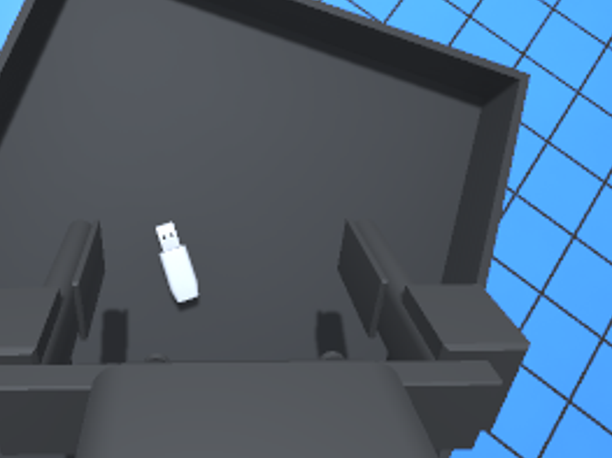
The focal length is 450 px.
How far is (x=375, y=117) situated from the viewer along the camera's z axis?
0.798 ft

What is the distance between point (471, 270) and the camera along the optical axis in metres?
0.228

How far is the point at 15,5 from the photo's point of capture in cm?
19.4

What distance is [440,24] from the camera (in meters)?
0.262

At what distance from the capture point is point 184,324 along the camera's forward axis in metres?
0.209

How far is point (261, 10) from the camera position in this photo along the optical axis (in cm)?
22.0

